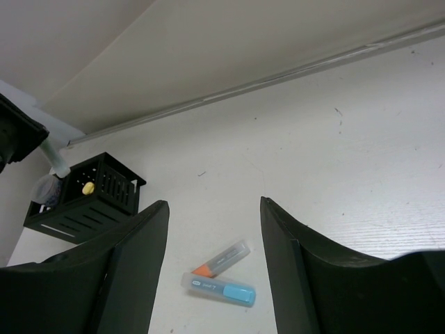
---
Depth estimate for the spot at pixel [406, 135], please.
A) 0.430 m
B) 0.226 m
A) 0.430 m
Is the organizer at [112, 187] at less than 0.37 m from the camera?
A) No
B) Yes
A) No
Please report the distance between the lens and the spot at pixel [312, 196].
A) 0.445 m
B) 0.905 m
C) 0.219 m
A) 0.445 m
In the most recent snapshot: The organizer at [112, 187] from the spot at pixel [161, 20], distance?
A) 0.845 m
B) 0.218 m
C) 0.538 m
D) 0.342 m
D) 0.342 m
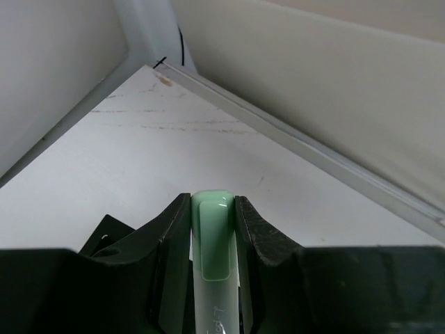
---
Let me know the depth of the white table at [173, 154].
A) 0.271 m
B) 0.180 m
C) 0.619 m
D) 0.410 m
D) 0.410 m
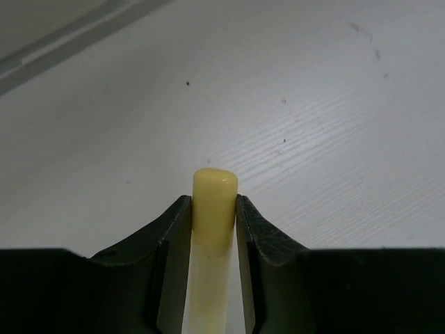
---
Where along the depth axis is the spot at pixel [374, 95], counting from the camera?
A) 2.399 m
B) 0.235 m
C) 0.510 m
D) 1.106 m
B) 0.235 m
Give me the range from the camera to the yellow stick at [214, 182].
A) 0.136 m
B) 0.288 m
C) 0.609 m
A) 0.136 m
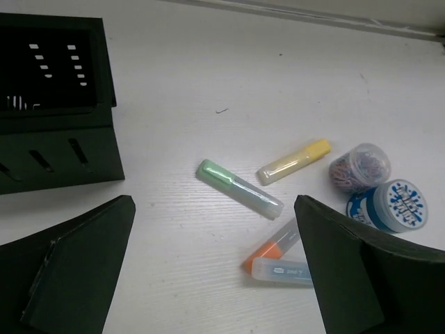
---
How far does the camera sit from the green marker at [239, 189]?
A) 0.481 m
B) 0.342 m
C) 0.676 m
B) 0.342 m
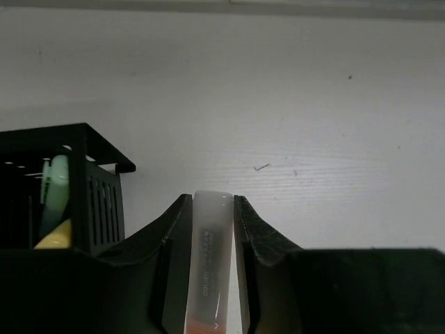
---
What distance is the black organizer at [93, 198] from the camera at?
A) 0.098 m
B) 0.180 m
B) 0.180 m
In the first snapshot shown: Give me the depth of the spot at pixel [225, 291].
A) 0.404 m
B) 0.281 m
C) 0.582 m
A) 0.404 m
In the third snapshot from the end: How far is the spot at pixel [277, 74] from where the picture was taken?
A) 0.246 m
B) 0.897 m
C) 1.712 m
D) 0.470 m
A) 0.246 m
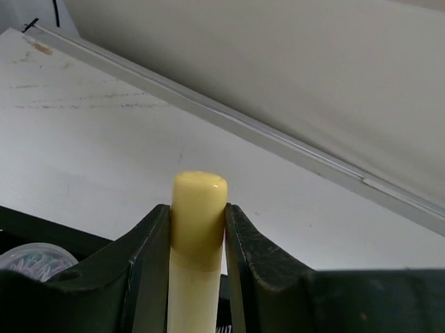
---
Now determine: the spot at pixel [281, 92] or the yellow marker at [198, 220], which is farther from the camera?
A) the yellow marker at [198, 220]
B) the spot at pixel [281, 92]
B) the spot at pixel [281, 92]
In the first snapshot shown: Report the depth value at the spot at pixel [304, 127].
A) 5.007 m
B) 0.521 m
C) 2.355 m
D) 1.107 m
B) 0.521 m
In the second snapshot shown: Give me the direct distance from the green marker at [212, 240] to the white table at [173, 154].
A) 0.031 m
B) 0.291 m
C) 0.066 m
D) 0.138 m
B) 0.291 m
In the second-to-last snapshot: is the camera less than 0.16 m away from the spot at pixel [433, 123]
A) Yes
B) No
B) No
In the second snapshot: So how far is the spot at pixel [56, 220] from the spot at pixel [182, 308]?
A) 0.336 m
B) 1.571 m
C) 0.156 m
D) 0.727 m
A) 0.336 m
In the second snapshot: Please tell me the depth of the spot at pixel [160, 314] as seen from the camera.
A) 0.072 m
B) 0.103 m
A) 0.072 m
